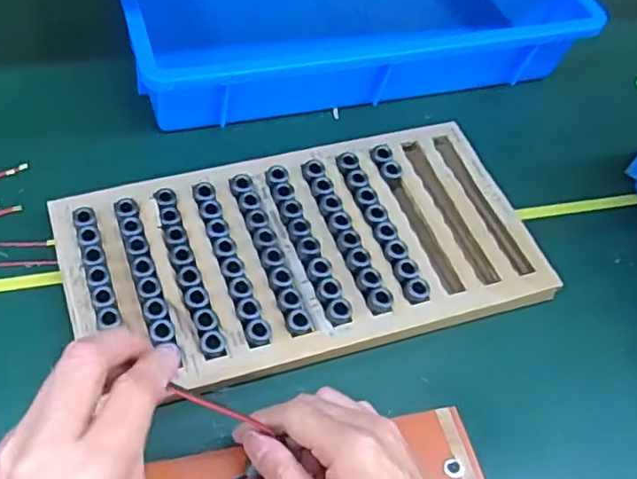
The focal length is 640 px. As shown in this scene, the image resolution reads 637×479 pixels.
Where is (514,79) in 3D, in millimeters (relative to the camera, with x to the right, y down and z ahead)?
(182, -151, 637)

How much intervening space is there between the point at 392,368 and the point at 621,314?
194 mm

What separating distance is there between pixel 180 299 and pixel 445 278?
20.2 cm

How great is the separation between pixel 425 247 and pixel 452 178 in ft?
0.248

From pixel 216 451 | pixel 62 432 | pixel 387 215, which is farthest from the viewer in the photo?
pixel 387 215

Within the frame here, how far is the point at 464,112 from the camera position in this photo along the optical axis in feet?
2.449

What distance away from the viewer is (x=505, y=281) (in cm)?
50.7

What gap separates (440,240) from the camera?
518 millimetres

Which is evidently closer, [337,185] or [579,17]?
[337,185]

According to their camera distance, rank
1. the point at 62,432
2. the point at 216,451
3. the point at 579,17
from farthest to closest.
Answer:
the point at 579,17
the point at 216,451
the point at 62,432

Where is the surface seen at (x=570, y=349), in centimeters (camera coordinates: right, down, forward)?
(18.7, 8.3, 51.4)

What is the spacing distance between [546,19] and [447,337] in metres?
0.369

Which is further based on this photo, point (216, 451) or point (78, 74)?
point (78, 74)

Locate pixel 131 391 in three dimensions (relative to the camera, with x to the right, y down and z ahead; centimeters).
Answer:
(-8.6, 7.0, 28.2)

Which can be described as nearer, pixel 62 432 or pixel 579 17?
pixel 62 432

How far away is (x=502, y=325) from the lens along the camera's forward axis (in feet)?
1.655

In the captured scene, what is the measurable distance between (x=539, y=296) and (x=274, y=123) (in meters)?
0.265

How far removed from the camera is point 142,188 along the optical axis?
0.480 meters

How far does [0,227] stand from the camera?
1.544 feet

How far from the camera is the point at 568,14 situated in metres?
0.635

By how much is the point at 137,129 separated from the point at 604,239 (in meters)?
0.407

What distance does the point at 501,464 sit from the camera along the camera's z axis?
0.448 metres

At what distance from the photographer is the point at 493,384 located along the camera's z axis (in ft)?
1.573
